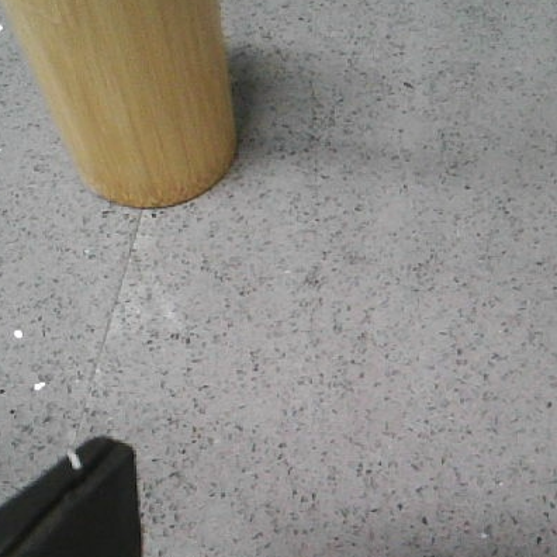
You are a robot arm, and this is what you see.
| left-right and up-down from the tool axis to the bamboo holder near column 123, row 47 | 3.2 inches to the left / 2.6 inches up |
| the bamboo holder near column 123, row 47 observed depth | 9.8 inches |
